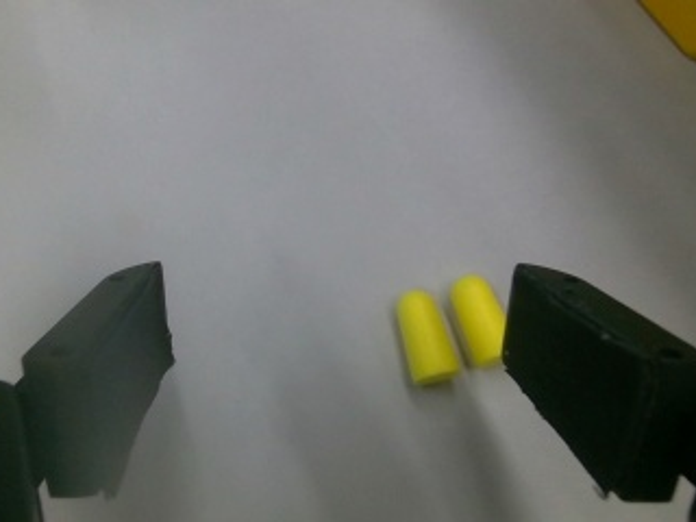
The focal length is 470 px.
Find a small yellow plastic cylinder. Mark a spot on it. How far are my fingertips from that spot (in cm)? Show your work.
Where the fingertips would meet: at (330, 287), depth ≈ 11.2 cm
Small yellow plastic cylinder: at (433, 359), depth ≈ 11.9 cm
Forward = object depth - fingertip depth = 11.9 - 11.2 = 0.7 cm
Right of the fingertips ≈ 2.7 cm
Down from the fingertips ≈ 1.9 cm
Total distance = √(forward² + right² + down²) = √(0.7² + 2.7² + 1.9²) = 3.4 cm
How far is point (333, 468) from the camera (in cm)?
12.0
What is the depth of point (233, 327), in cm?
13.6
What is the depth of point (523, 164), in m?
0.152
